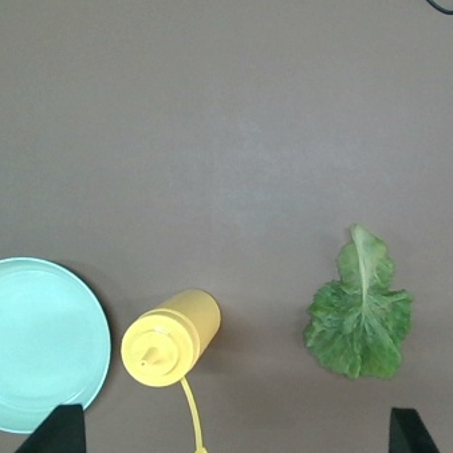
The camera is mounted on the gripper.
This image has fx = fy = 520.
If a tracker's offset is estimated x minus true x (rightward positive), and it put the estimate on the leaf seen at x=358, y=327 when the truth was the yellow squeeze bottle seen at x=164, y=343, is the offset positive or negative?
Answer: positive
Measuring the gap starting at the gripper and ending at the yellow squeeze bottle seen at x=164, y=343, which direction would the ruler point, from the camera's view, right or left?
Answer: left
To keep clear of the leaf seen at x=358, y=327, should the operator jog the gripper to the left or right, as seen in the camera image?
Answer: left
